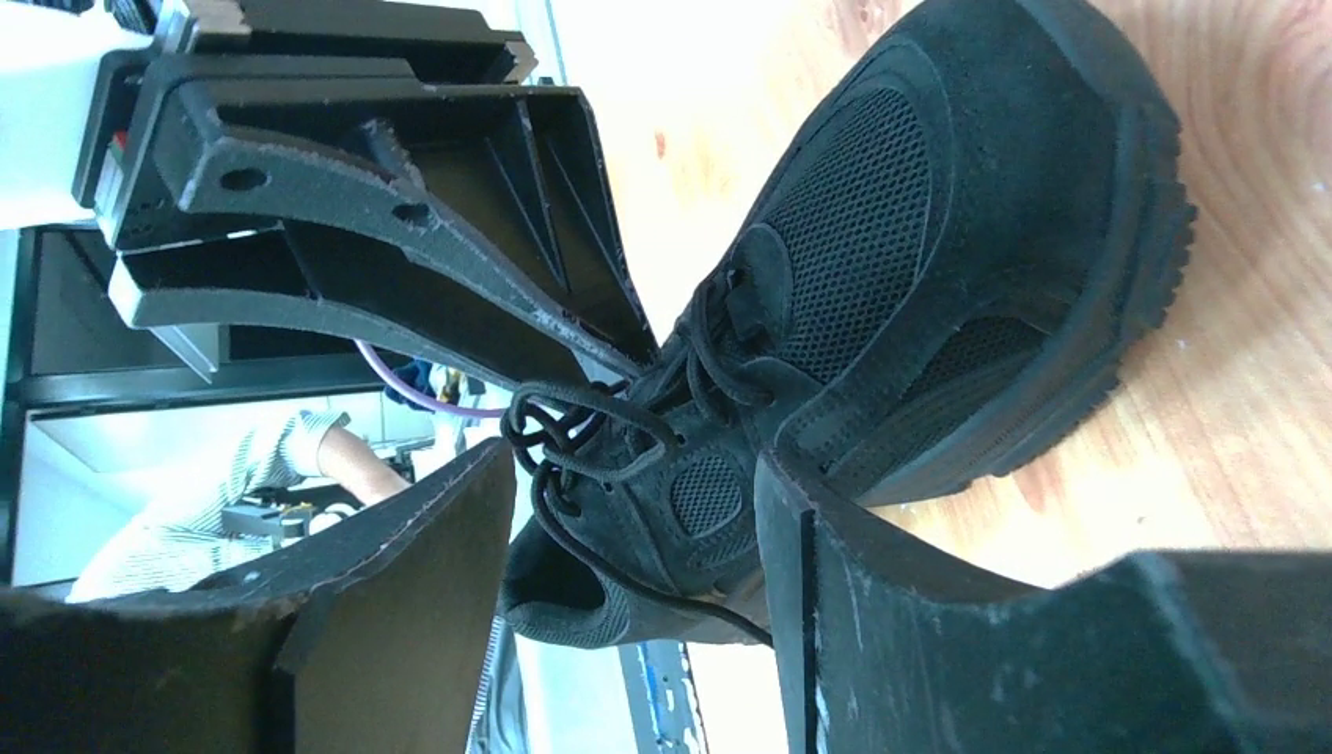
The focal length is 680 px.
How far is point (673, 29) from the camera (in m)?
0.353
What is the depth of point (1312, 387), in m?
0.125
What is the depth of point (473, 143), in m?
0.170
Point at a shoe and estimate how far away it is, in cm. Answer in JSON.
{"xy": [932, 294], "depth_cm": 13.1}
